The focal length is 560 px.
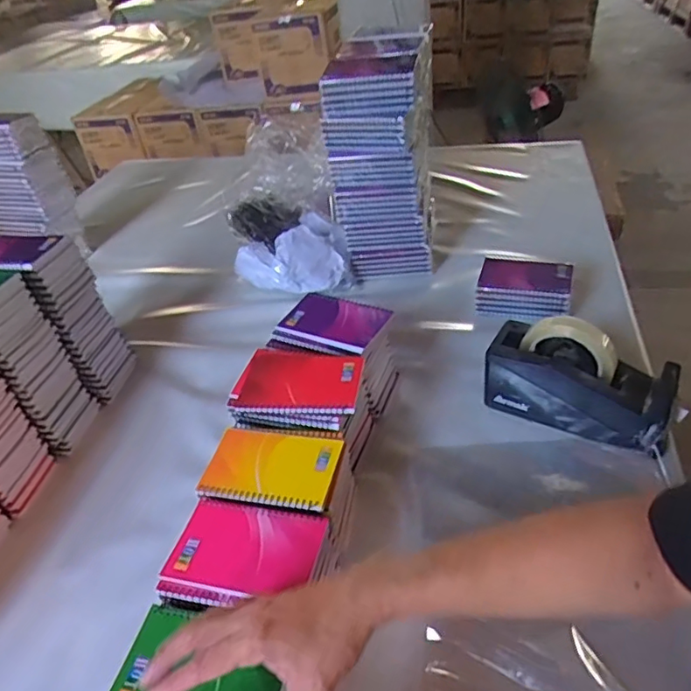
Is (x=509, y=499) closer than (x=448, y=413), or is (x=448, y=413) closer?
(x=509, y=499)

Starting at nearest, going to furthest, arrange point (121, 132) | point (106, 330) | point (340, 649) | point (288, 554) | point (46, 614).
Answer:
point (340, 649)
point (288, 554)
point (46, 614)
point (106, 330)
point (121, 132)

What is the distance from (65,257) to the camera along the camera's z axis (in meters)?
0.721

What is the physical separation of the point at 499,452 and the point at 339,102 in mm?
512

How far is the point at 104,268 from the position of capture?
105.7 centimetres

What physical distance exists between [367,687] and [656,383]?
0.416 meters

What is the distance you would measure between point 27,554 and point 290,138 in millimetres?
713

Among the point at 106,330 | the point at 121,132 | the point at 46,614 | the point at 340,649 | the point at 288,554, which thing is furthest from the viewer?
the point at 121,132

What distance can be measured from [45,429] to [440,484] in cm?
49.0

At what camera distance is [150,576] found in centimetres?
57.5

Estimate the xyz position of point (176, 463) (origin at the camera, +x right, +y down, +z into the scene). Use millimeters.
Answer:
(-213, 148, 704)

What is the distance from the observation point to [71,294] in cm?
73.1

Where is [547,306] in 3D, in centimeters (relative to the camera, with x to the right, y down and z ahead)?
(28.6, -5.5, 78.8)

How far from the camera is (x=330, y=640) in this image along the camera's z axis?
0.346 meters

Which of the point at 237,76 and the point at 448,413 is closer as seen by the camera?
the point at 448,413

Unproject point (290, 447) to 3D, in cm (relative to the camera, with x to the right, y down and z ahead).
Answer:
(-5.5, 10.3, 56.7)

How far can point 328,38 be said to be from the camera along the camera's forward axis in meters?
1.879

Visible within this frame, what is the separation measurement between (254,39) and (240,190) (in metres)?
1.184

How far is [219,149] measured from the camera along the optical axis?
217.5 cm

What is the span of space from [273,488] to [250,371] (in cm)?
15.6

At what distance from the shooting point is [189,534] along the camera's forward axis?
20.03 inches

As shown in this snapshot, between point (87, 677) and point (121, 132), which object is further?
point (121, 132)

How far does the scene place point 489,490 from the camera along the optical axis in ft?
1.967
